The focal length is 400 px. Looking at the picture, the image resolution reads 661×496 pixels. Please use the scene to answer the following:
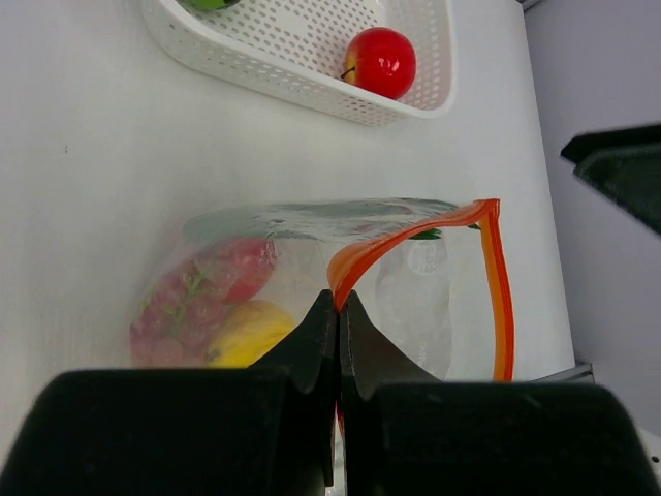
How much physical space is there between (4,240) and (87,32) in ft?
0.597

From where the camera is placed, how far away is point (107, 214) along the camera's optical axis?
1.044 ft

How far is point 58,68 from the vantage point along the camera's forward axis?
314mm

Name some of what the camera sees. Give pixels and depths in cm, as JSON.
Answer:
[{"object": "red round apple", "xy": [380, 62], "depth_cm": 43.7}]

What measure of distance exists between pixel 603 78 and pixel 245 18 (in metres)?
0.642

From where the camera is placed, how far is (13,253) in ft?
0.920

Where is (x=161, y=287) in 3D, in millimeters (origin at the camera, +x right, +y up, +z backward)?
(-137, -31, -316)

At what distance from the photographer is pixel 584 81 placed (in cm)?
73.2

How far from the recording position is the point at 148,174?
341mm

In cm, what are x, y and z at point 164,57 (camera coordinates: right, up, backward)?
(-15.6, 17.4, -36.4)

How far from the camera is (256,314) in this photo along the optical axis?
1.006 ft

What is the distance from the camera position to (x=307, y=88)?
384 millimetres

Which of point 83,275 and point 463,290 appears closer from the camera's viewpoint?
point 83,275

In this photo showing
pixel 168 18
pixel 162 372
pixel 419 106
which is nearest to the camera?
pixel 162 372

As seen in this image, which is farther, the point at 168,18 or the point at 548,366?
the point at 548,366

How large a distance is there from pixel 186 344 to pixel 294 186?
0.196 metres

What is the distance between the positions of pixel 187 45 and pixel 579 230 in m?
0.713

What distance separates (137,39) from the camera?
352 mm
